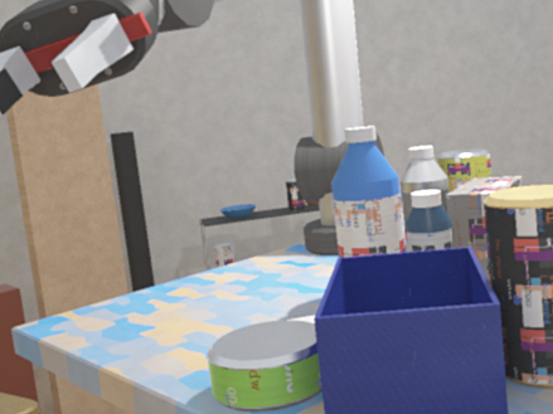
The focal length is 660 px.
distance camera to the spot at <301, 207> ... 2.57 m.
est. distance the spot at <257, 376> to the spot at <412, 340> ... 0.11 m.
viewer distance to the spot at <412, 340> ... 0.37 m.
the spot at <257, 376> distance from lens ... 0.43 m.
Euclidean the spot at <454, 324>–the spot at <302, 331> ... 0.14 m.
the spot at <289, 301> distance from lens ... 0.68 m.
